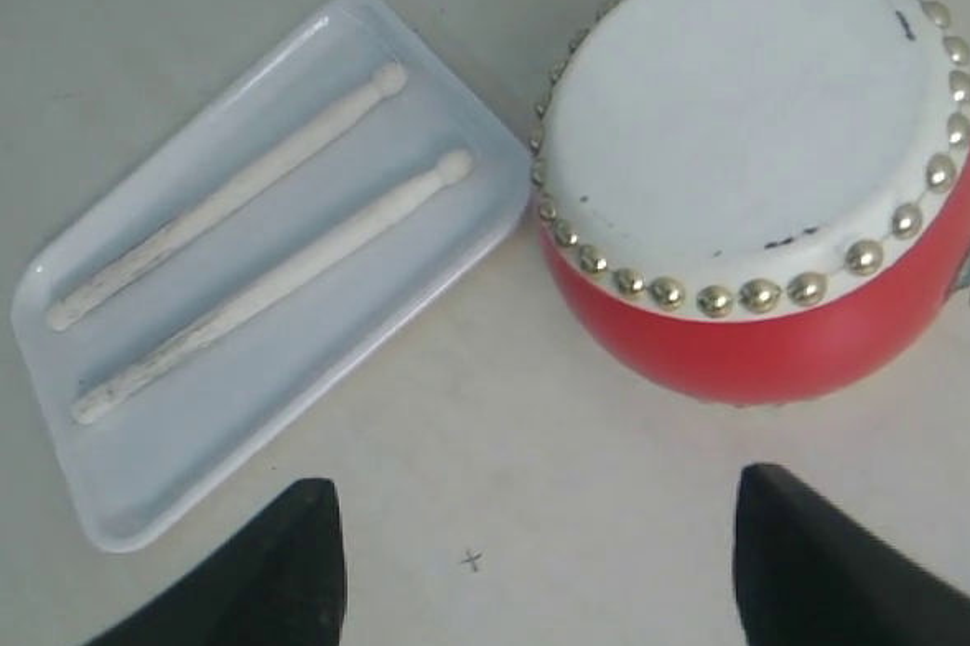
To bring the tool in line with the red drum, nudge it right.
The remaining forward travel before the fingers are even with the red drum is 10.7 cm.
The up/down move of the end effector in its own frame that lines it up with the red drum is 3.2 cm up.
